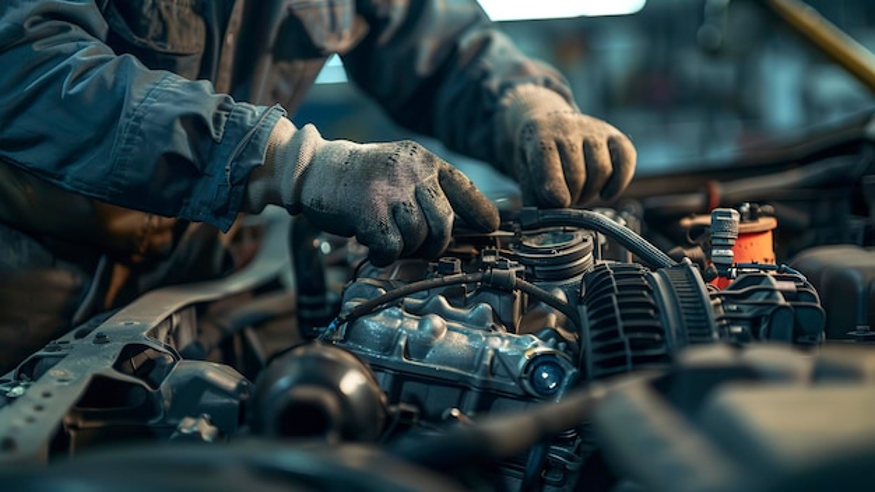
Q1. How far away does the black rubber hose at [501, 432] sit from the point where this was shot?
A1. It's about 87 centimetres away.

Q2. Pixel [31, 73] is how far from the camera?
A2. Somewhere near 129 centimetres.

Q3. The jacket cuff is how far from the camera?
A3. Somewhere near 125 centimetres.

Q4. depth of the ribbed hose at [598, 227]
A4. Depth: 131 centimetres.

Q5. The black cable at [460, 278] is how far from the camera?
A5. The black cable at [460, 278] sits about 123 centimetres away.

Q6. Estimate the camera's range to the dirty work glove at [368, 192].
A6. Depth: 125 centimetres.

